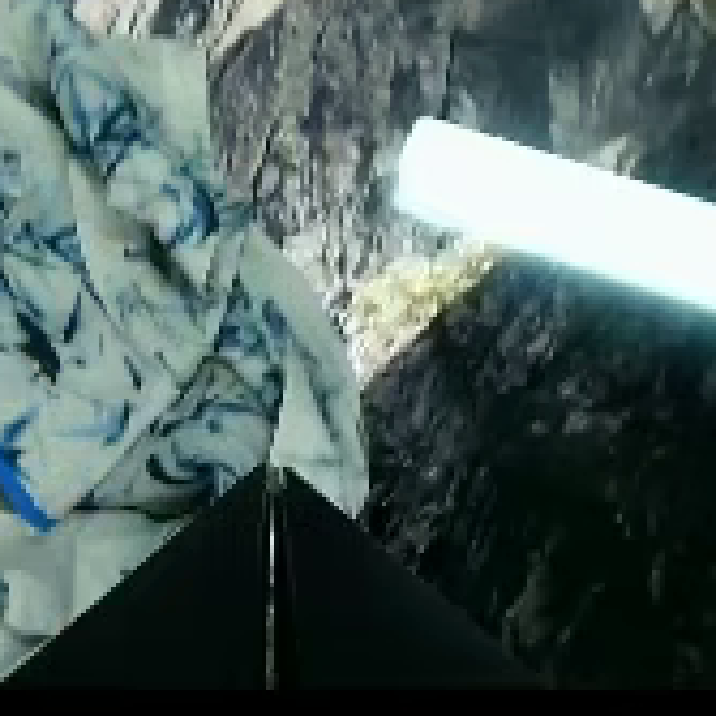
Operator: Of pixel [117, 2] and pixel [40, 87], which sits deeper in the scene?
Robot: Pixel [117, 2]
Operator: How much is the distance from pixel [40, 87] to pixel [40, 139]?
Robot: 2.6 cm
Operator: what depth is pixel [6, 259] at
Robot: 43.5 cm
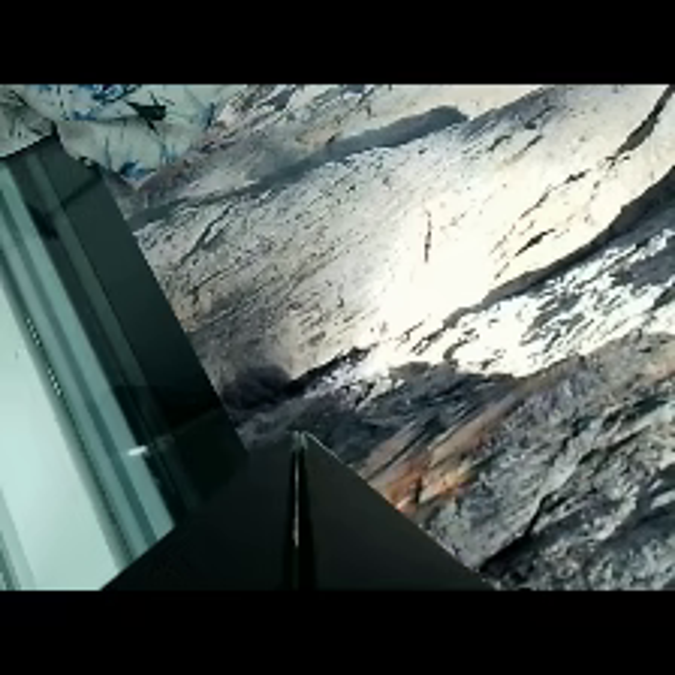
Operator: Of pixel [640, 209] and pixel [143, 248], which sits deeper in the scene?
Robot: Pixel [143, 248]
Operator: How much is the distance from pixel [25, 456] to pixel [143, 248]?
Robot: 17.7 cm
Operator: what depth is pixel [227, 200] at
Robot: 49.4 cm
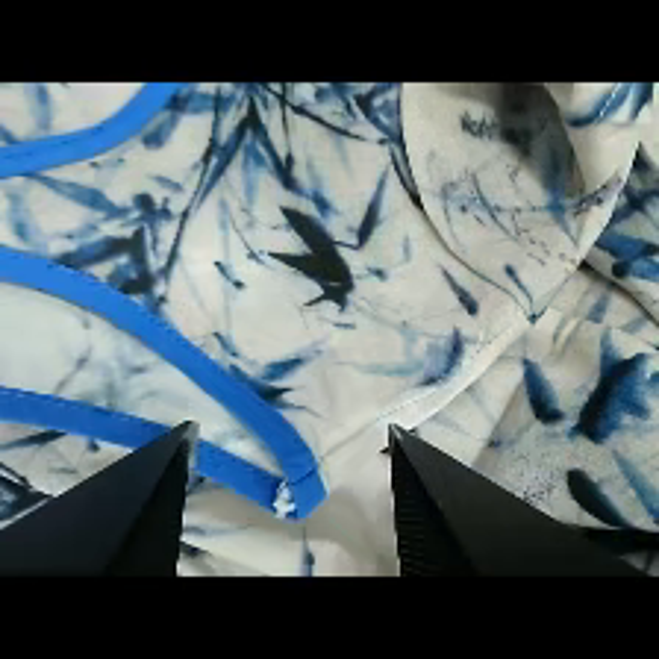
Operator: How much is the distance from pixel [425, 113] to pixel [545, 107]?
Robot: 3.6 cm
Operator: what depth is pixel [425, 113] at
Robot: 20.8 cm
